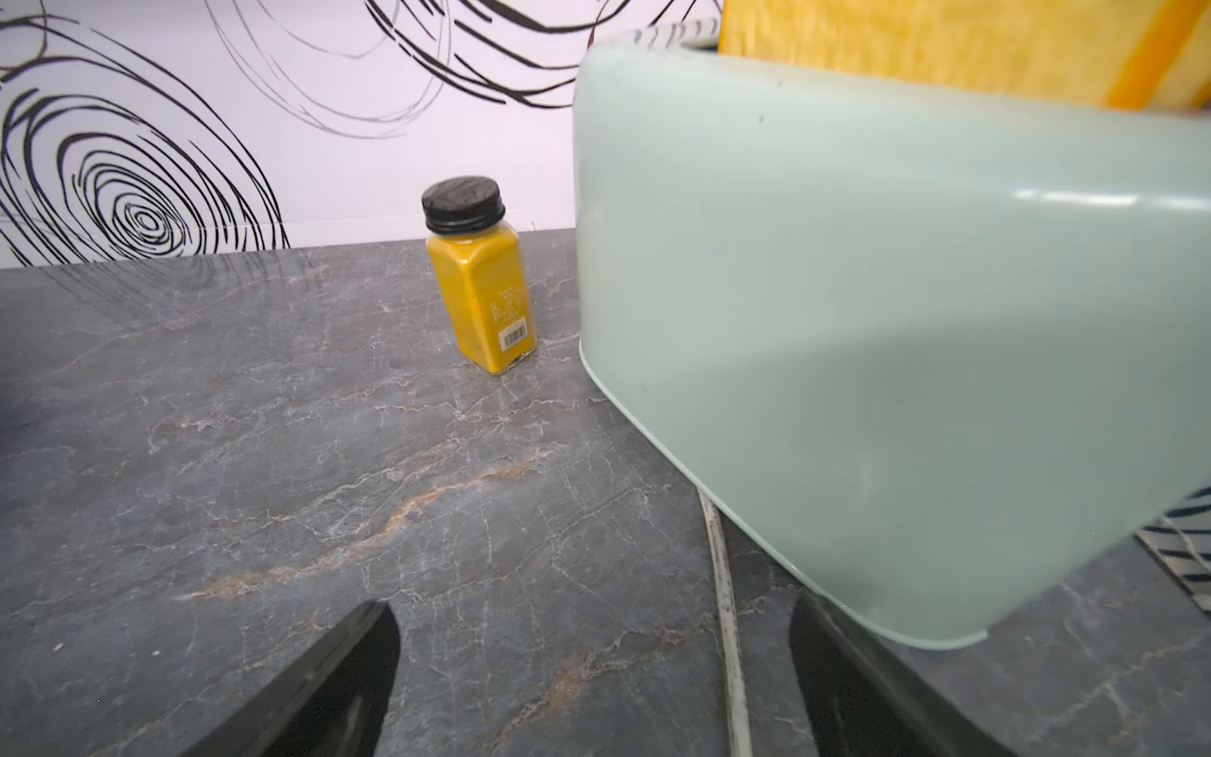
### Which side of the mint toaster, left or right from the camera's view, is farther from the yellow spice bottle at pixel (479, 288) for a hand to reach in? Format: JSON
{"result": "right"}

### Suppose the yellow spice bottle at pixel (479, 288) and the mint toaster trade spots. Would the yellow spice bottle at pixel (479, 288) then be the one farther left in the image? Format: JSON
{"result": "no"}

### To get the mint toaster sharp after focusing on the yellow spice bottle at pixel (479, 288), would the focus have to move farther out? Format: JSON
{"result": "no"}

